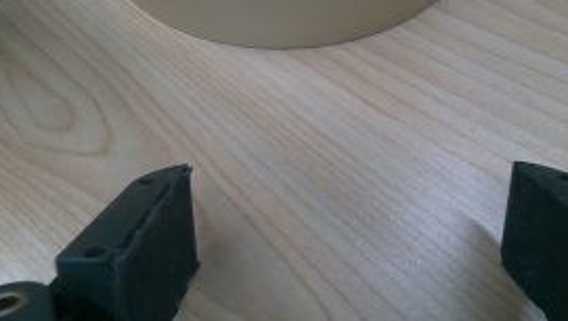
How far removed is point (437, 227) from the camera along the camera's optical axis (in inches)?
4.12

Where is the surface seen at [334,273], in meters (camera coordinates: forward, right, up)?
(0.101, 0.011, -0.025)

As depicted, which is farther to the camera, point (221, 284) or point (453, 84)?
point (453, 84)

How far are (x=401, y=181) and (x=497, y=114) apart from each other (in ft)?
0.11

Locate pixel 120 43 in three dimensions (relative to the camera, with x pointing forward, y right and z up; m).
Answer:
(0.139, -0.049, 0.035)

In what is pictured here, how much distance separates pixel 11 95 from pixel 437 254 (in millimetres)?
121

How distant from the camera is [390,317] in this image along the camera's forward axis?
0.10 m

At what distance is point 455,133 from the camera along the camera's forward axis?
117 millimetres

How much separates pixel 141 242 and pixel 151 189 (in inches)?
0.55

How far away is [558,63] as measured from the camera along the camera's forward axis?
12.6 cm

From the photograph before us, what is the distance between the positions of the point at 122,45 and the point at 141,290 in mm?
94

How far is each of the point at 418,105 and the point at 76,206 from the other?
91 mm

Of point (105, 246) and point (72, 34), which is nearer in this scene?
point (105, 246)

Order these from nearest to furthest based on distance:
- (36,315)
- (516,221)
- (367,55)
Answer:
1. (36,315)
2. (516,221)
3. (367,55)

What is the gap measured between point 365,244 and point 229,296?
0.03 meters

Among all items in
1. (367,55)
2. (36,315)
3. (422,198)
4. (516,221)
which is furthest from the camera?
(367,55)

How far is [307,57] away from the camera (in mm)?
132

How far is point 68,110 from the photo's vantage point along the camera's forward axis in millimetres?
127

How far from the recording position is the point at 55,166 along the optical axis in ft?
0.39

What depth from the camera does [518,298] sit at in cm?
9.6

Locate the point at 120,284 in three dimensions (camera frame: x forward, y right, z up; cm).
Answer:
(6.0, -2.1, -1.6)

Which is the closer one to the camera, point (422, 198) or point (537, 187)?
point (537, 187)

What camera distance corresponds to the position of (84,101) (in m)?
0.13
